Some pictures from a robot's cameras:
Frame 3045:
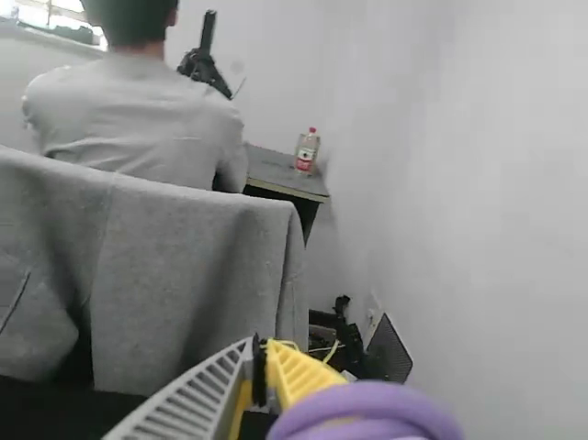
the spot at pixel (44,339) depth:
591 mm
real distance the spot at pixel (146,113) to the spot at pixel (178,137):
66 mm
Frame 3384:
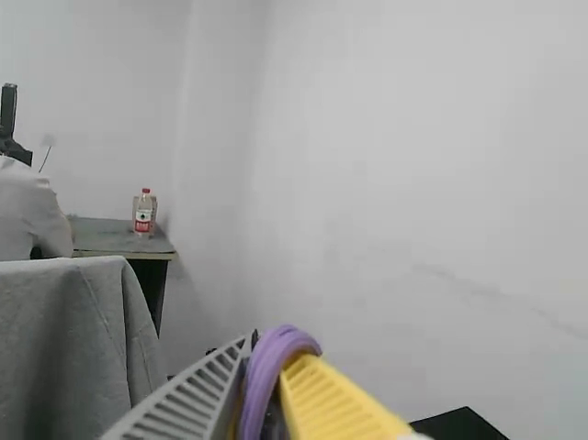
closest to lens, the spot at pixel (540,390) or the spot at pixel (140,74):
The spot at pixel (540,390)
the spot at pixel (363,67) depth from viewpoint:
1220 mm
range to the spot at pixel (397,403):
1066 mm
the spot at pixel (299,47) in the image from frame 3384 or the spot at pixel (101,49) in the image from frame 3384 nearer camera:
The spot at pixel (299,47) in the image from frame 3384
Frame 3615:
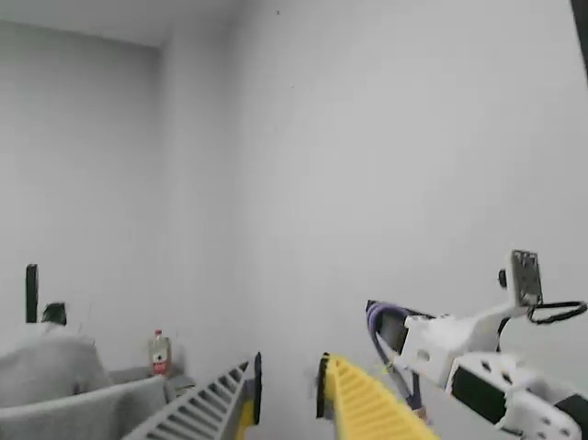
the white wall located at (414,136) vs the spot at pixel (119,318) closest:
The white wall located at (414,136)
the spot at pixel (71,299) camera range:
2030 mm
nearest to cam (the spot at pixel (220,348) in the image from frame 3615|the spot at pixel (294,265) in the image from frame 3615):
The spot at pixel (294,265) in the image from frame 3615
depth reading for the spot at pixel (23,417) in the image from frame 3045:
463 mm
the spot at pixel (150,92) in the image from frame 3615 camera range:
2286 mm
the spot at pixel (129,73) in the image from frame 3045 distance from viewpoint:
728 mm
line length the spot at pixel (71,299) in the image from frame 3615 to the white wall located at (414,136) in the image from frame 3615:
1755 mm
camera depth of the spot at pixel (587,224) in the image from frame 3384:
689 mm
